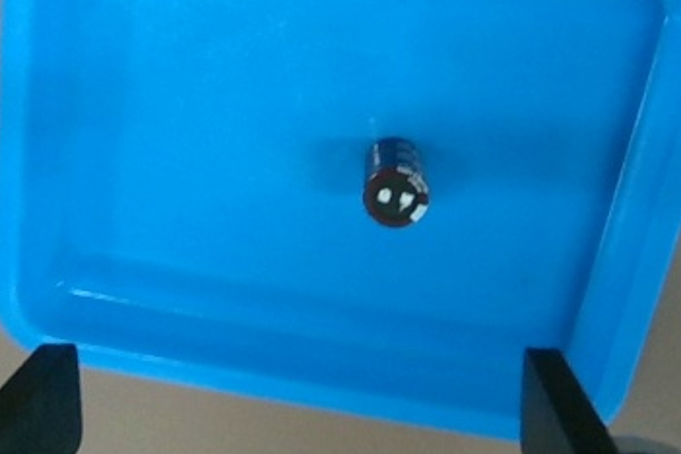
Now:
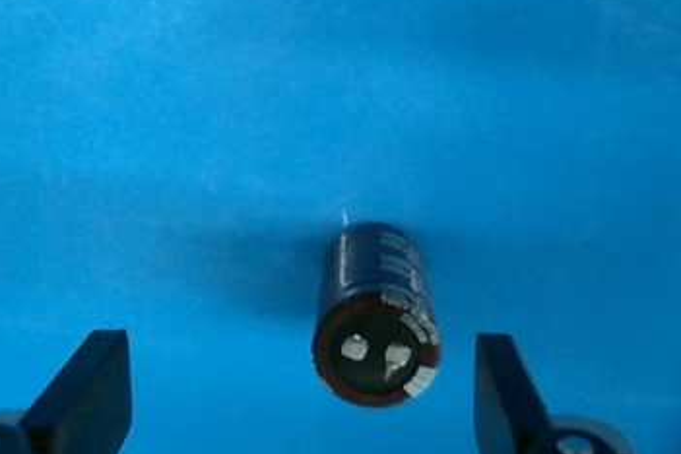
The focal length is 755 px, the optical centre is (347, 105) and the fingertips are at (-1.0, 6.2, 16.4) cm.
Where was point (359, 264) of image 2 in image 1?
[385, 156]
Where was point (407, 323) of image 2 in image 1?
[411, 182]
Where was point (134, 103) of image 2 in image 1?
[257, 67]
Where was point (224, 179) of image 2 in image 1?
[307, 111]
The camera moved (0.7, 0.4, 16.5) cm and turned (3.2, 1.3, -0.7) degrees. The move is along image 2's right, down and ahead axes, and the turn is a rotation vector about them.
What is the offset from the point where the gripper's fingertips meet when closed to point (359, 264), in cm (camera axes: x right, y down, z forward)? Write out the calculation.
Same point in image 1: (385, 156)
Lens distortion: small
Corrected for the turn = (385, 156) rotated by (-3.2, -1.3, 0.7) degrees = (367, 199)
Parallax in y = 199 - 264 = -65 px
Pixels from centre = 199 - 105 = 94 px
Depth = (focal length · move down - pixels from centre · move ahead) / parallax = (755 · 0.4 - 94 · 16.5) / (-65) = (302 - 1551) / (-65) = -1249 / (-65) = 19.2 cm
Right of the camera = (x - centre x) · depth / focal length = (359 - 347) · 19.2 / 755 = 0.3 cm
Down from the camera = (y - centre y) · depth / focal length = (264 - 105) · 19.2 / 755 = 4.0 cm
From the fingertips = (right, down, depth) - fingertips = (0.3, 4.0, 19.2) - (-1.0, 6.2, 16.4) = (1.3, -2.2, 2.8) cm
Would closing now pinch that exact spot? no
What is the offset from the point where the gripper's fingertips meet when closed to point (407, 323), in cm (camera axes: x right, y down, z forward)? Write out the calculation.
Same point in image 1: (411, 182)
Lens distortion: small
Corrected for the turn = (411, 182) rotated by (-3.2, -1.3, 0.7) degrees = (393, 225)
Parallax in y = 225 - 323 = -98 px
Pixels from centre = 225 - 105 = 120 px
Depth = (focal length · move down - pixels from centre · move ahead) / parallax = (755 · 0.4 - 120 · 16.5) / (-98) = (302 - 1980) / (-98) = -1678 / (-98) = 17.1 cm
Right of the camera = (x - centre x) · depth / focal length = (407 - 347) · 17.1 / 755 = 1.4 cm
Down from the camera = (y - centre y) · depth / focal length = (323 - 105) · 17.1 / 755 = 4.9 cm
From the fingertips = (right, down, depth) - fingertips = (1.4, 4.9, 17.1) - (-1.0, 6.2, 16.4) = (2.4, -1.3, 0.7) cm
Would closing now pinch that exact spot? maybe
